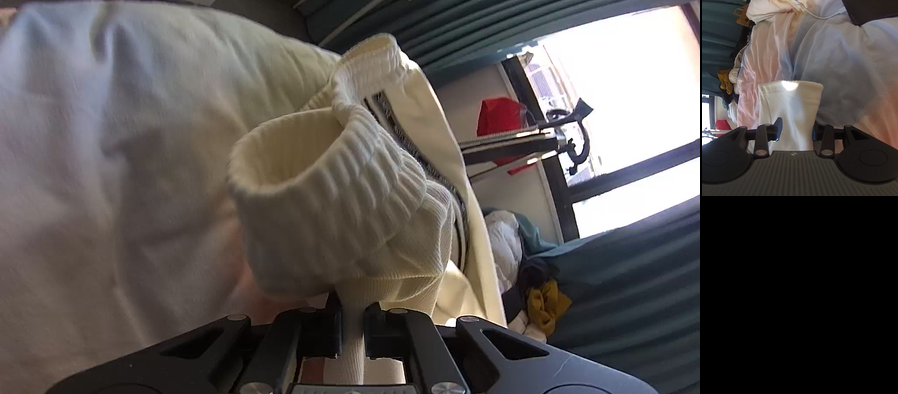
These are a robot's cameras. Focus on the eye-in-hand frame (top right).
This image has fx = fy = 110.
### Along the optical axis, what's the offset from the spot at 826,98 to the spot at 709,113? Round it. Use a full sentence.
The spot at 709,113 is more remote from the camera than the spot at 826,98 by 114 centimetres.

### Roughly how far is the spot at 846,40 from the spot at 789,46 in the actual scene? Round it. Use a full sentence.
Taking depth into account, the spot at 846,40 and the spot at 789,46 are 13 centimetres apart.

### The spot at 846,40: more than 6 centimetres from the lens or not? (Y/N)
Y

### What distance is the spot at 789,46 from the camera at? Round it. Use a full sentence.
In camera coordinates, the spot at 789,46 has a depth of 23 centimetres.

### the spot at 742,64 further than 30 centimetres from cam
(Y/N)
Y

